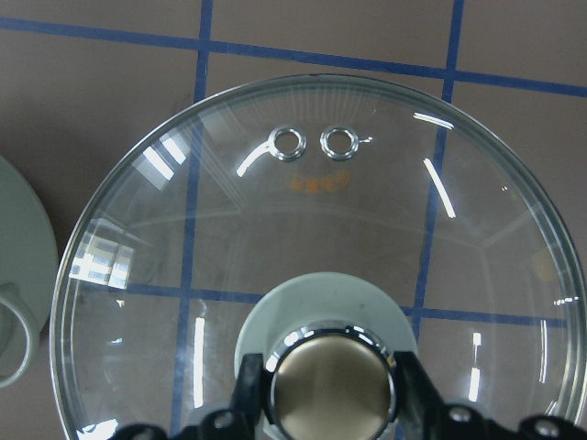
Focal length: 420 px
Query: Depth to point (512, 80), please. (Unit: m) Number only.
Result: 0.411
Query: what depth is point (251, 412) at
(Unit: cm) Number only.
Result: 12.0
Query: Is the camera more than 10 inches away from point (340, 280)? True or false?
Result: False.
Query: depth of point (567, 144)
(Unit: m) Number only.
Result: 0.422
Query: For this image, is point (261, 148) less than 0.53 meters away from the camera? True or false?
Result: True.
